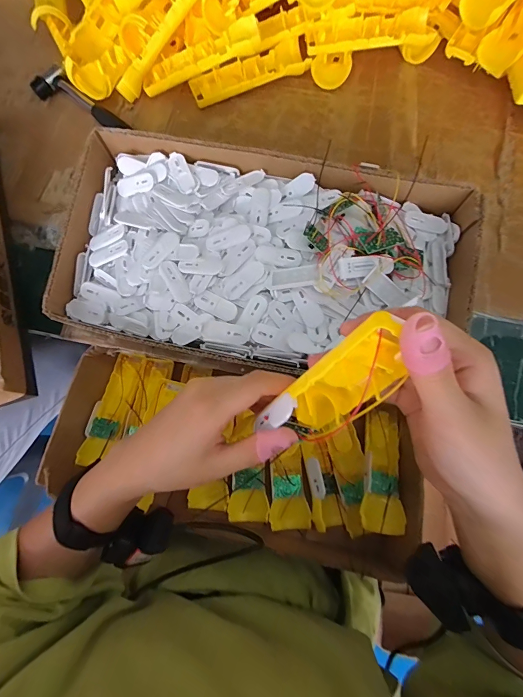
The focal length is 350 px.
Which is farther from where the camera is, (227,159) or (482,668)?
(227,159)

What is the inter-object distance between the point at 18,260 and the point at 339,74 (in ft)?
1.611

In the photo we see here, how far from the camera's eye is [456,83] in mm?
490

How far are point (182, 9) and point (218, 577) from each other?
685 mm

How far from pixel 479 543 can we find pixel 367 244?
0.840ft

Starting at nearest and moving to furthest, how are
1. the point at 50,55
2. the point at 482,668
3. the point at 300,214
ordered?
the point at 482,668 → the point at 300,214 → the point at 50,55

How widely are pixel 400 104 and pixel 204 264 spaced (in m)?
0.358

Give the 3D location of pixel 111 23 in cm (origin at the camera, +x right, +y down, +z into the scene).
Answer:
(-20.8, -45.2, 48.4)

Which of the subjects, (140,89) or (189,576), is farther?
(140,89)

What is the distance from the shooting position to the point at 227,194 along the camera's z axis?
38.6 centimetres

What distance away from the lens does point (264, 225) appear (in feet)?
1.232

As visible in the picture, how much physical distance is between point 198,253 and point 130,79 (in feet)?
0.932

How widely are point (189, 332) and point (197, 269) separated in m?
0.067

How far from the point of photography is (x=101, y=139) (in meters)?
0.380

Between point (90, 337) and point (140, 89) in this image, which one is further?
point (140, 89)

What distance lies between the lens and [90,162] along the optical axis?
37.8 cm

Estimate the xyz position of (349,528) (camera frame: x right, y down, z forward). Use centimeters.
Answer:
(11.0, 22.6, 43.7)

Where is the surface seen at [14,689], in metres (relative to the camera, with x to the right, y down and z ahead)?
(-0.155, 0.214, 0.218)

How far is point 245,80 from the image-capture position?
1.526 ft

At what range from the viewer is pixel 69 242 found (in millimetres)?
369

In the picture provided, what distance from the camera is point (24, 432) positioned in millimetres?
594

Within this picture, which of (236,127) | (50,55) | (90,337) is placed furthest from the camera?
(50,55)

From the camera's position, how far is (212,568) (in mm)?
394
